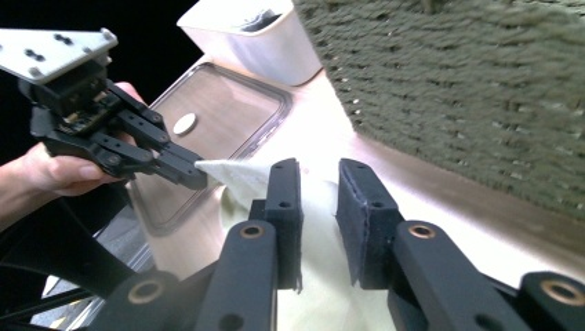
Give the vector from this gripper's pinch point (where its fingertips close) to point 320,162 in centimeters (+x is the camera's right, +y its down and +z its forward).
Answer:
(1.5, -0.8, 13.6)

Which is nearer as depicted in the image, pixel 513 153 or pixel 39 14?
pixel 513 153

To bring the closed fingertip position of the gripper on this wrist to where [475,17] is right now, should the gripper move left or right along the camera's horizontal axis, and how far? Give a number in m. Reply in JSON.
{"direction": "right", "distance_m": 0.056}

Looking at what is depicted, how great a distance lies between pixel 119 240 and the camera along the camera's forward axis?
1.504m

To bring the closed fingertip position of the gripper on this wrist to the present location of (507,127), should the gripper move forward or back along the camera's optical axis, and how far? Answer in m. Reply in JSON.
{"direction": "forward", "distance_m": 0.018}

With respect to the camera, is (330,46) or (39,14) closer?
(330,46)

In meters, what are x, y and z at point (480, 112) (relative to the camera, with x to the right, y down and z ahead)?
(0.086, -0.024, 0.135)

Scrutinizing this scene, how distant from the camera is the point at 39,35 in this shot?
0.645ft

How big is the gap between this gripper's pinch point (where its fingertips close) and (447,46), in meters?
0.078

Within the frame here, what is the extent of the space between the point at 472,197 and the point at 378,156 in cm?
6.9

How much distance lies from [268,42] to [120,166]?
171mm

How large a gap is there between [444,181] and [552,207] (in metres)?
0.053

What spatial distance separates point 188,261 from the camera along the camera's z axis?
256 millimetres

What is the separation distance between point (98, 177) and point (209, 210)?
0.309ft

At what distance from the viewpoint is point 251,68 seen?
1.254 feet

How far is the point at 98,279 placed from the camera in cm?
48.6

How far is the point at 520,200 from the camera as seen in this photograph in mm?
158

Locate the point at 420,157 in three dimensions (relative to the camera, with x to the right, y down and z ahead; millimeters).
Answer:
(86, -4, 201)

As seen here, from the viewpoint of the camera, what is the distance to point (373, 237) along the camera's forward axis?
0.075 meters

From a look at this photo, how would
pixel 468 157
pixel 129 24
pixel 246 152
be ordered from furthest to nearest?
pixel 129 24, pixel 246 152, pixel 468 157

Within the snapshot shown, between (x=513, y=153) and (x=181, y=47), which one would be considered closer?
(x=513, y=153)

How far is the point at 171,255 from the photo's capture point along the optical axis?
0.270m

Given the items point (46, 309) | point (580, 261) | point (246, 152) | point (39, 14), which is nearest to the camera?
point (580, 261)

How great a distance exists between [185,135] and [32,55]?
0.210 metres

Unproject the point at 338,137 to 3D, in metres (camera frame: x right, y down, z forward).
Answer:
(0.040, -0.023, 0.255)

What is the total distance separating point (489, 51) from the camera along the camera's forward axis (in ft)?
0.364

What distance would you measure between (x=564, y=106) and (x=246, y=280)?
0.124m
